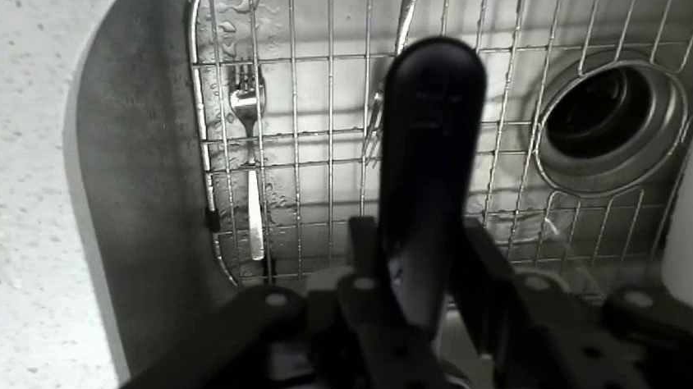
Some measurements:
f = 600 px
<question>Find the distance between the steel sink near 125,123 and the camera. Measure in inches.</question>
<answer>about 11.6 inches</answer>
<question>Depth reading at pixel 67,39 (inches)?</question>
<answer>about 7.5 inches</answer>
<question>At what distance from the camera does pixel 408,70 appear (inches)?</question>
<answer>about 5.0 inches</answer>
<question>Pixel 179,214 — depth (inches)?</question>
<answer>about 17.2 inches</answer>
<question>How far would I have to move to get from the steel sink near 125,123 to pixel 64,135 in a straight line (inches)?</question>
<answer>about 3.4 inches</answer>
<question>Distance, pixel 493,248 to pixel 67,39 (inches)?</question>
<answer>about 5.8 inches</answer>
<question>Determine the distance from pixel 408,70 to pixel 116,301. Measure in inches.</question>
<answer>about 7.8 inches</answer>
<question>does the camera sit more than 10 inches from pixel 249,299
True or false?</question>
<answer>false</answer>
